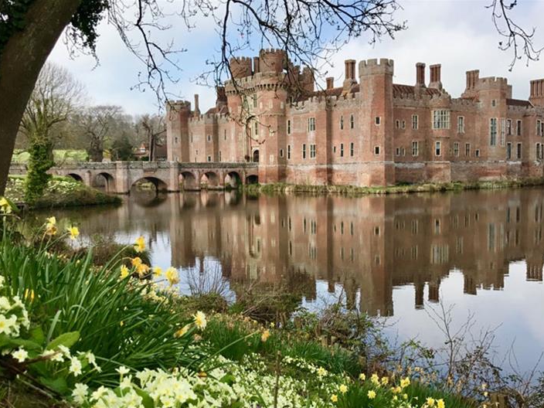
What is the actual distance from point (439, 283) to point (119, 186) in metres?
33.6

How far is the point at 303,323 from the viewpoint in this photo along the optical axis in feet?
26.8

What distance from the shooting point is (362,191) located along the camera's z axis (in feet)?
129

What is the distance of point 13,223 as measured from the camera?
3.76 meters

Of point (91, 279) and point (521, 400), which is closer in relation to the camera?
point (91, 279)

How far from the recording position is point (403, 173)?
4234 cm

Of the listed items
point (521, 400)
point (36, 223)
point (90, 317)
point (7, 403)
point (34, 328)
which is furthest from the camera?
point (36, 223)

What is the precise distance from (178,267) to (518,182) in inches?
1622

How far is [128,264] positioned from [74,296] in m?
9.74

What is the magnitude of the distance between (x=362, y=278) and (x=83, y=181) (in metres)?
31.2

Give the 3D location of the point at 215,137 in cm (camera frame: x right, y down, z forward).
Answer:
(-631, -734, 5506)

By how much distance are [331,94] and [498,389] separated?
41091 mm

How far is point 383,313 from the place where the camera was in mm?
10211

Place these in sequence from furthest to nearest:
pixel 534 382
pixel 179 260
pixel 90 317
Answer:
1. pixel 179 260
2. pixel 534 382
3. pixel 90 317

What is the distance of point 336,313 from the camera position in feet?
27.2

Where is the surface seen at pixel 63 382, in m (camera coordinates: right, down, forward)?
(-0.71, 0.61, 1.69)

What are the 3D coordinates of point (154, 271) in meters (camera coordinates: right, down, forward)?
(-0.64, 0.37, 2.69)

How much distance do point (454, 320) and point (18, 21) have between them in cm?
889

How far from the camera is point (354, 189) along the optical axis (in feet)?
131

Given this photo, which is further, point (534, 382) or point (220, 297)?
point (220, 297)

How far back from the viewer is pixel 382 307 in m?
10.6

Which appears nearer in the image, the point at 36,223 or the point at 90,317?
the point at 90,317

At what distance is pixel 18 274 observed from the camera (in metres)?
2.48
